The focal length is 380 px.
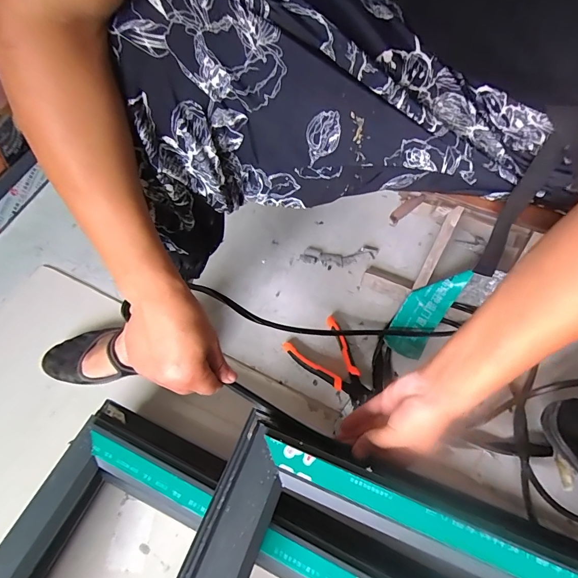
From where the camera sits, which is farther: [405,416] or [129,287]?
[405,416]

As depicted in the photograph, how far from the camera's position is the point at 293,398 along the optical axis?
60.5 centimetres

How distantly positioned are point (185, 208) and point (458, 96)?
0.278 metres

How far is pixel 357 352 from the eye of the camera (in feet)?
2.126

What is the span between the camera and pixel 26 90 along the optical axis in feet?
0.863

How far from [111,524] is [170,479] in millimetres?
177

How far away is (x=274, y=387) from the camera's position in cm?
61.8

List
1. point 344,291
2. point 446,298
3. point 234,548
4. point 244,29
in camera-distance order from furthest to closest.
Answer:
point 344,291 → point 446,298 → point 234,548 → point 244,29

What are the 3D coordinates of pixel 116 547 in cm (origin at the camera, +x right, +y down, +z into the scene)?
(-22.7, 33.9, 50.4)

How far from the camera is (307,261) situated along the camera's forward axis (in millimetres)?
739

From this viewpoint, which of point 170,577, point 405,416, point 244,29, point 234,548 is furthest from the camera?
point 170,577

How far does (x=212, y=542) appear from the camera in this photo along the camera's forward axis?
33.8 centimetres

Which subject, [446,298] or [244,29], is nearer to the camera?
[244,29]

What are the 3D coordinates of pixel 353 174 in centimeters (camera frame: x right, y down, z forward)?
(6.6, -11.6, 38.9)

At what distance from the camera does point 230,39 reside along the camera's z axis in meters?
0.289

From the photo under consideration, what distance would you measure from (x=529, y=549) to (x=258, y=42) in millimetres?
476

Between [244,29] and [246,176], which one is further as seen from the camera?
[246,176]

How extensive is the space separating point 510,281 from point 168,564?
20.66 inches

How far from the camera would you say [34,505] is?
16.47 inches

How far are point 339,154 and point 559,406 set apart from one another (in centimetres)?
45.5

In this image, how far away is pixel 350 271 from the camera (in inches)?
28.58

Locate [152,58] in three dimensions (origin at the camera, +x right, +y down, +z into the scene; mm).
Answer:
(-103, -175, 289)

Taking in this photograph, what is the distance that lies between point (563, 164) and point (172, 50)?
35.2cm
